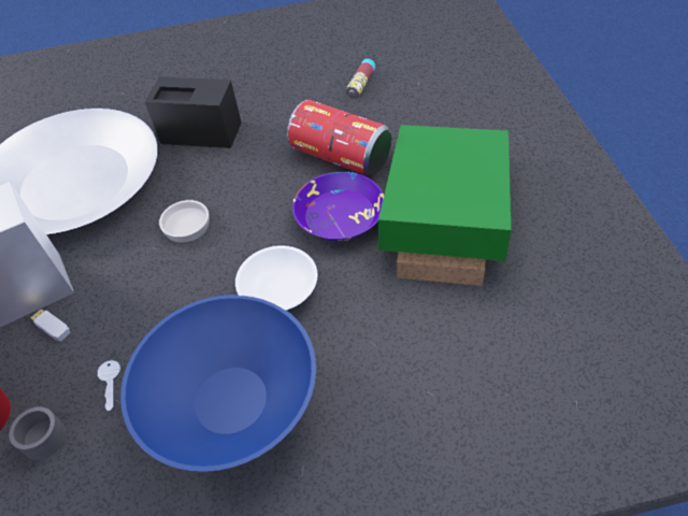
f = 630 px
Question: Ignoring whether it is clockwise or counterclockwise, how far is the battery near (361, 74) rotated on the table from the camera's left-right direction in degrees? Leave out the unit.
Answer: 69

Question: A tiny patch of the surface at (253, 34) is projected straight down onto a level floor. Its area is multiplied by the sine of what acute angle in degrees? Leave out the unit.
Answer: 90

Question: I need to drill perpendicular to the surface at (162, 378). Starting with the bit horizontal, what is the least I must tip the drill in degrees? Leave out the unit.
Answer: 47

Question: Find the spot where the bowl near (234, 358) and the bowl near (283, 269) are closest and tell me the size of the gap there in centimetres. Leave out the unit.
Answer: 2.5

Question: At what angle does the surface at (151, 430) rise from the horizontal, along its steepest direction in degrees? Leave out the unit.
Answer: 49

